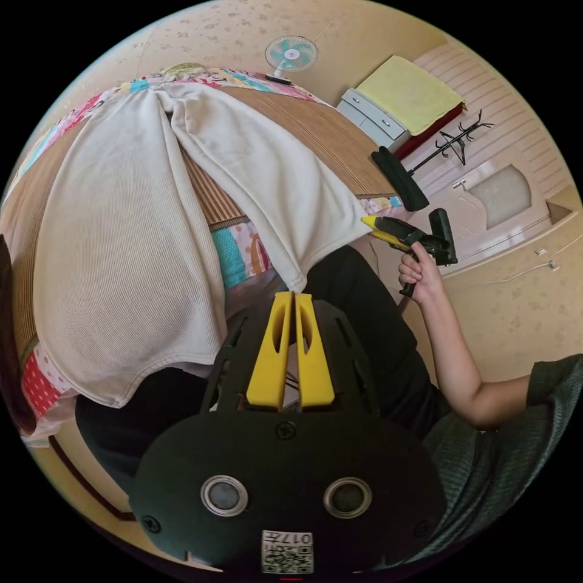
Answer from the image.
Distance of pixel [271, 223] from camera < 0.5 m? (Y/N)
Y
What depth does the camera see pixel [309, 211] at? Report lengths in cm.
Roughly 30.6 cm from the viewpoint.
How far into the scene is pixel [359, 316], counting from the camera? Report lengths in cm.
I'd estimate 39.2 cm.
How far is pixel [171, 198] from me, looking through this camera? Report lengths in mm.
Somewhere near 184 mm.
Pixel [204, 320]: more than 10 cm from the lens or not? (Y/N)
Y
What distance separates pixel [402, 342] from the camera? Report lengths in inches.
Roughly 13.7 in.
